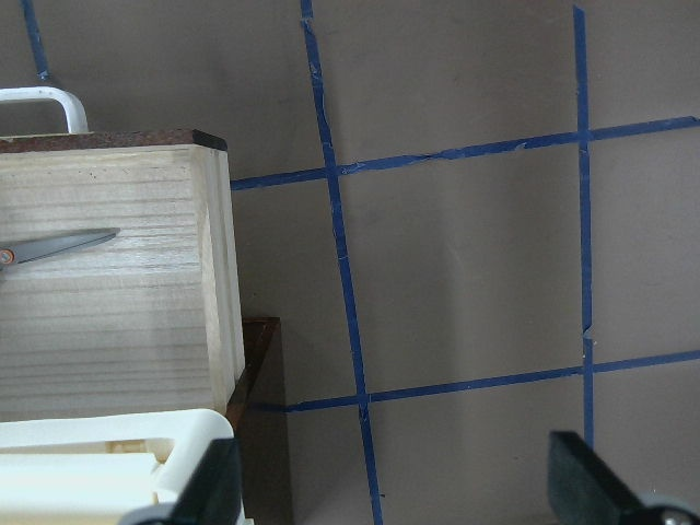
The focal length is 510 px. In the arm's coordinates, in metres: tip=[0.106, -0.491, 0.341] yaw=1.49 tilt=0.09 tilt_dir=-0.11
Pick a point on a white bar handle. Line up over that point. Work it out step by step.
White bar handle: pixel (77, 119)
Spot straight below the gripper: (366, 257)
Gap right in the image ~ -0.188 m
Gap up in the image ~ 0.120 m
Image right, in the arm's axes = (cos(yaw), sin(yaw)) = (cos(1.49), sin(1.49)) = (0.081, 0.997)
Image up, in the arm's axes = (-sin(yaw), cos(yaw)) = (-0.997, 0.081)
Move = gap right * image right + gap up * image up = -0.188 * (0.081, 0.997) + 0.120 * (-0.997, 0.081) = (-0.135, -0.178) m
New position = tip + move = (0.106, -0.491) + (-0.135, -0.178) = (-0.029, -0.669) m
Distance to move = sqrt((-0.135)**2 + (-0.178)**2) = 0.223 m
Lined up before moving (within 0.02 m)? 0.223 >= 0.02, so no
